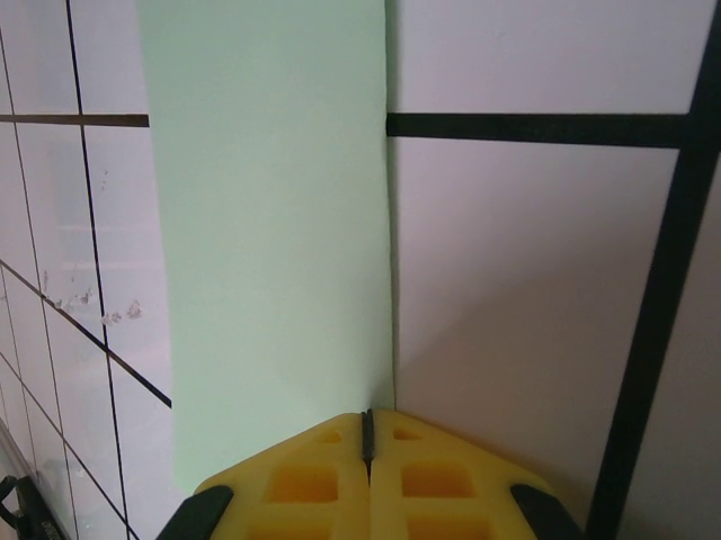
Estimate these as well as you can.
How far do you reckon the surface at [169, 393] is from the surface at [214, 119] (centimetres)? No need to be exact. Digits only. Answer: 10
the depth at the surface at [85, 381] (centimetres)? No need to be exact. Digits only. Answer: 24
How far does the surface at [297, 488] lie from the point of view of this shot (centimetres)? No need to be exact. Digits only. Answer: 7
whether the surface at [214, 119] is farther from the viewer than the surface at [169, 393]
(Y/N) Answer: N
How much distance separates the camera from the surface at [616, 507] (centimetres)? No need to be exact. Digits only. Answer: 6
